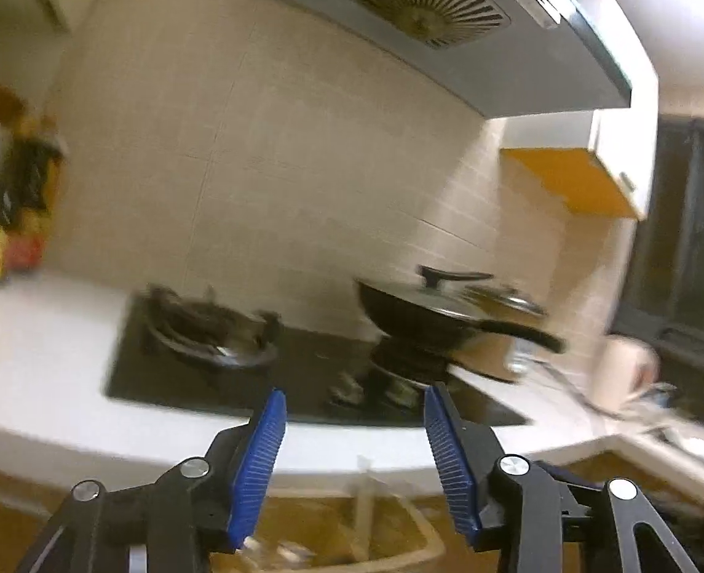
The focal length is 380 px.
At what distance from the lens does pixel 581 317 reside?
4.174 feet

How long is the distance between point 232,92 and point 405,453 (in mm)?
789

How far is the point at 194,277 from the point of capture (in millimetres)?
799

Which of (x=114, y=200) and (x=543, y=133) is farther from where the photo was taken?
(x=543, y=133)

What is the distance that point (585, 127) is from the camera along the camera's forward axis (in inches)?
33.47

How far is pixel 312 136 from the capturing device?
33.54 inches

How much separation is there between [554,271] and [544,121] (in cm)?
66.4

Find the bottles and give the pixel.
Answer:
[10,215]

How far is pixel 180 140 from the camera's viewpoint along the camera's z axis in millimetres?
718

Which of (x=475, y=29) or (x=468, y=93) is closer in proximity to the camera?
(x=475, y=29)

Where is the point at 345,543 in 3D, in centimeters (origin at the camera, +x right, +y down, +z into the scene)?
(-0.5, 18.6, 23.0)

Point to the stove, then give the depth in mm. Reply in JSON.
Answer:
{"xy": [216, 332], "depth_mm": 537}

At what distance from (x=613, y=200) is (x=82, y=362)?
147.7 cm

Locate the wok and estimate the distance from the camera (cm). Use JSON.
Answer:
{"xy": [437, 313], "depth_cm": 64.6}

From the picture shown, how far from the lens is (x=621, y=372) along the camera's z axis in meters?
0.91

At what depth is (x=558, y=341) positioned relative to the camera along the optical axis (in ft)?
1.62

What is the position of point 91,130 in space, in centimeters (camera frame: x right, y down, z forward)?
(-55.3, -33.9, 61.6)

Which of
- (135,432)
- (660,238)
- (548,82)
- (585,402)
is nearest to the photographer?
(135,432)

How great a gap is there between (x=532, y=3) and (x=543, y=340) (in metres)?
0.56

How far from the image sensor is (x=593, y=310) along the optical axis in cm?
129.1
